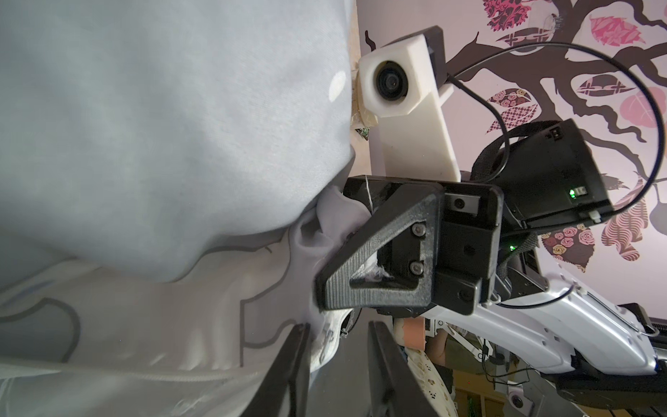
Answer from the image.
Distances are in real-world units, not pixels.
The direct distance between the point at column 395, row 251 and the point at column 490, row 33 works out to 0.604 m.
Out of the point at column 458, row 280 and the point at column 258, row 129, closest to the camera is the point at column 258, row 129.
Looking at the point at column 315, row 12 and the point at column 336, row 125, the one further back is the point at column 336, row 125.
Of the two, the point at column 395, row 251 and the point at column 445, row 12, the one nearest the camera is the point at column 395, row 251.
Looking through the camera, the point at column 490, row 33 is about 0.508 m away.
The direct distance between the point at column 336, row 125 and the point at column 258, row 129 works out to 0.040 m.
